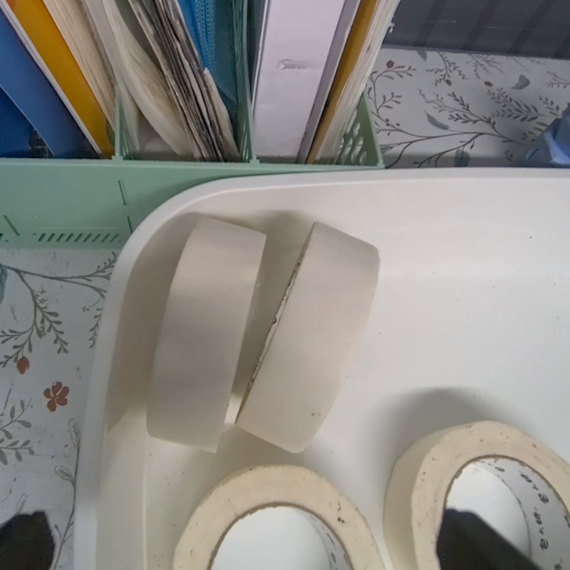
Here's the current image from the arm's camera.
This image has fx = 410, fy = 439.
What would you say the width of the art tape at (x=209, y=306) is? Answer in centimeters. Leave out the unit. 3.7
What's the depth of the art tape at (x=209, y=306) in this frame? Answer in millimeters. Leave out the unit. 184
